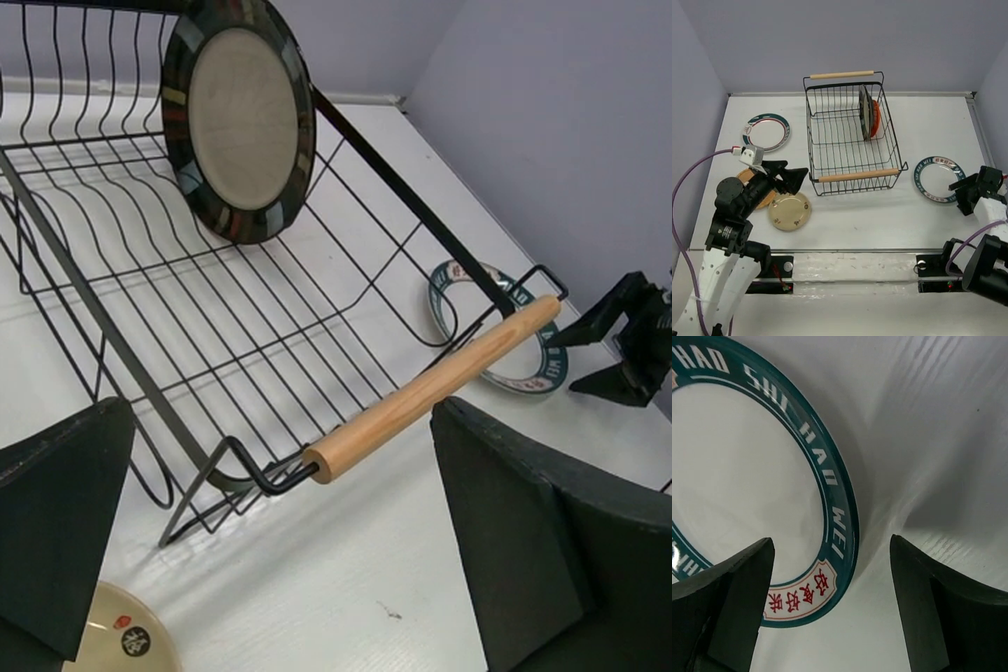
Operator: Please determine whether the surface at x=666, y=629 is closer to the camera than the rack at x=62, y=264. True or false?
Robot: True
Operator: What depth does the camera see the surface at x=616, y=211 at, in mm? Tell me briefly.
Robot: Looks like 806 mm.
Operator: Where along the depth axis is the black-rimmed plate at x=240, y=119, counting from the camera, in mm? Tell me briefly.
Robot: Around 512 mm.
Operator: Looking at this photo, what's the depth of the surface at x=570, y=305, in mm? Tell me briefly.
Robot: 842 mm, roughly.
